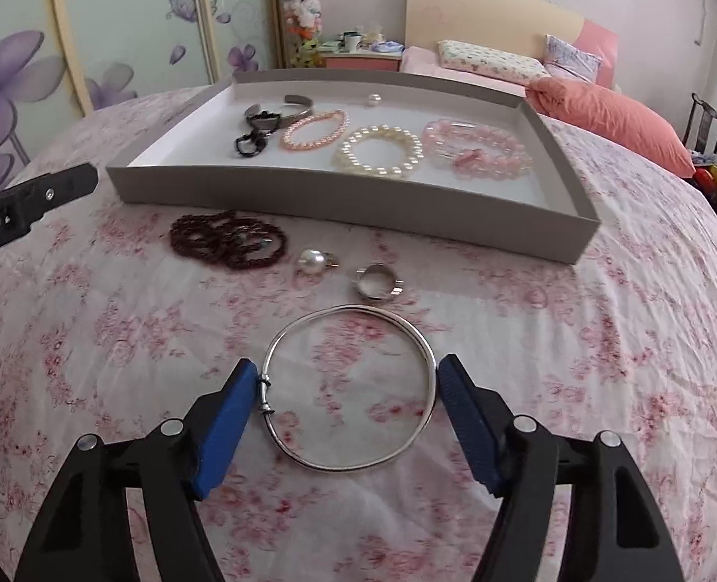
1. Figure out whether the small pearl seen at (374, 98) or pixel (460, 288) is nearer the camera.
pixel (460, 288)
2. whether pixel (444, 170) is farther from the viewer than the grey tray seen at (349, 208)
yes
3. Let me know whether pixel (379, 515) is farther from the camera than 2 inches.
yes
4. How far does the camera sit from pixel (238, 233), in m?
0.162
